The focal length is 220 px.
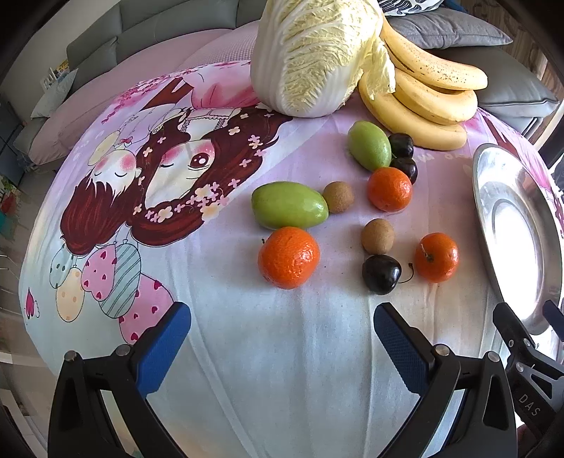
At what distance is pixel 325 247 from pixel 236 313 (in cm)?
8.1

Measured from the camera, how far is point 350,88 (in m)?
0.16

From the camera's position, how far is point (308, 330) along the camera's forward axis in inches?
5.42

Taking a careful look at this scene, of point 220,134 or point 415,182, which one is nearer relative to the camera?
point 415,182

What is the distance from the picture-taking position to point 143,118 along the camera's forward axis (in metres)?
0.23

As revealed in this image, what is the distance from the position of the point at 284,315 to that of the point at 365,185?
0.419ft

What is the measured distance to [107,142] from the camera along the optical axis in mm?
225

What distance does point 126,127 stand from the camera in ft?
0.76

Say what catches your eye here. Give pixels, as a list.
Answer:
- napa cabbage (317,53)

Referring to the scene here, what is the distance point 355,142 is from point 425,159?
94 millimetres

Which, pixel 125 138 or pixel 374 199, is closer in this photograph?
pixel 374 199

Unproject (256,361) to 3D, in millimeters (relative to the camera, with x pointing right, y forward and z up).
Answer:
(-17, 132, -82)

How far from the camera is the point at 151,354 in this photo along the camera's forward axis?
64 millimetres

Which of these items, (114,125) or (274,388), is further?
(114,125)

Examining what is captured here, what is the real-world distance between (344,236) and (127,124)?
34.2cm

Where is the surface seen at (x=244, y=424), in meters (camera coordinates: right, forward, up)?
(-0.026, 0.113, -0.132)

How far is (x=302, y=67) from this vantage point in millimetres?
137

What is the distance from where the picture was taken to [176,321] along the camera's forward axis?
91mm
